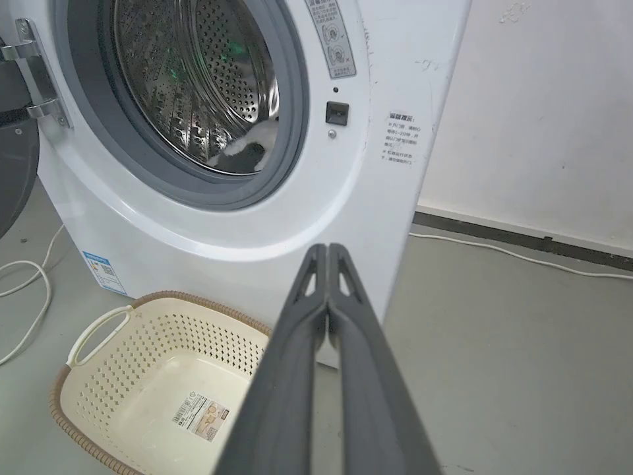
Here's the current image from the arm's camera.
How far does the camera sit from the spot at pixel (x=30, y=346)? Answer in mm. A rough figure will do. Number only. 633
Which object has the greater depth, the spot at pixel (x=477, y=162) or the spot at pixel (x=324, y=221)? spot at pixel (x=477, y=162)
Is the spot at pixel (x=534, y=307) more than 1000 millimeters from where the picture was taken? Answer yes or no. no
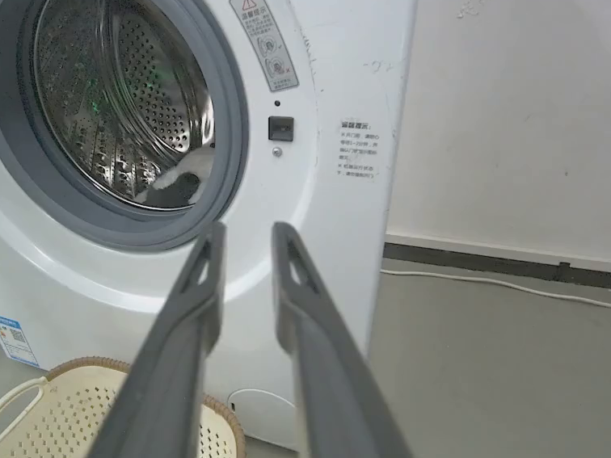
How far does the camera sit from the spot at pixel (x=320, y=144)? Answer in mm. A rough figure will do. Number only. 329
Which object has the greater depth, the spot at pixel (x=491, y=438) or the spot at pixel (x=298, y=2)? spot at pixel (x=491, y=438)
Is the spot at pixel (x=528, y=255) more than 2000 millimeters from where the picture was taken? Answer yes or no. no
